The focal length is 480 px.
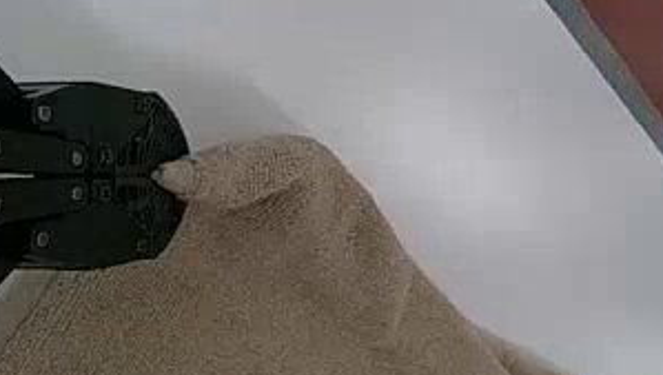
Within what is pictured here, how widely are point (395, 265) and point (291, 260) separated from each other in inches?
2.57

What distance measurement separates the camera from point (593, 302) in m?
0.423

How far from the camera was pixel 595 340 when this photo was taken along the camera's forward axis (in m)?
0.417

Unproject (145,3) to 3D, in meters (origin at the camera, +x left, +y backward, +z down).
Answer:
(0.098, -0.254, -0.097)

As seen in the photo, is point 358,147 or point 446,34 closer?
point 358,147

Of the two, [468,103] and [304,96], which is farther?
[468,103]

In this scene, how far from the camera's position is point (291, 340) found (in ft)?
0.880

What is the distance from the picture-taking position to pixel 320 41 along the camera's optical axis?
0.308 meters

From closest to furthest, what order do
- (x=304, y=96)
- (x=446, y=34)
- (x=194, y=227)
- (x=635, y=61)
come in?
(x=194, y=227)
(x=304, y=96)
(x=446, y=34)
(x=635, y=61)

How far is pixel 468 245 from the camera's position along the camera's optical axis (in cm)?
35.2

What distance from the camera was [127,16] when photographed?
249mm

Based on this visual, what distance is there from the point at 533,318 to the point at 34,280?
340 millimetres

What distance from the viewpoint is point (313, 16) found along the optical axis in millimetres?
307

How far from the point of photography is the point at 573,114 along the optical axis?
1.457ft

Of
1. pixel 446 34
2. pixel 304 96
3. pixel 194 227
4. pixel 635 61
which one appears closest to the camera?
pixel 194 227

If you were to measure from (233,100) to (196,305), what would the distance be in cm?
11.2

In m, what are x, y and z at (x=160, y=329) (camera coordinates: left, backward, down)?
(0.083, -0.238, 0.069)

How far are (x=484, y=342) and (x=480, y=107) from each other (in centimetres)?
17.8

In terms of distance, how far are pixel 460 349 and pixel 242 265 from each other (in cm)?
15.5

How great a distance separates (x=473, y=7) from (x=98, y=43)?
28.7 cm

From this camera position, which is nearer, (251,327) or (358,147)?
(251,327)

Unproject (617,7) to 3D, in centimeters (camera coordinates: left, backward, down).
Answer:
(-135.0, -217.5, -84.8)

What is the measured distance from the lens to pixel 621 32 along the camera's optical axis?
7.081ft
